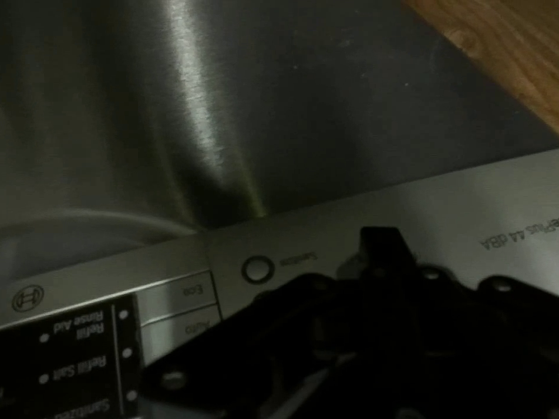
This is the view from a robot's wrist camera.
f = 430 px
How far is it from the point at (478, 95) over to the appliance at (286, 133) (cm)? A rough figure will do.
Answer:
Approx. 13 cm.
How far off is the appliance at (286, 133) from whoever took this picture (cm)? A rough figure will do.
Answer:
Approx. 25 cm.
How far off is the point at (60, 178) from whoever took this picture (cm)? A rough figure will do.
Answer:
Approx. 24 cm.
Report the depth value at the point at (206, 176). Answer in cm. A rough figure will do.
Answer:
Approx. 23 cm.
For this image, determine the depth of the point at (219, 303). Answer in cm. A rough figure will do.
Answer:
Approx. 17 cm.
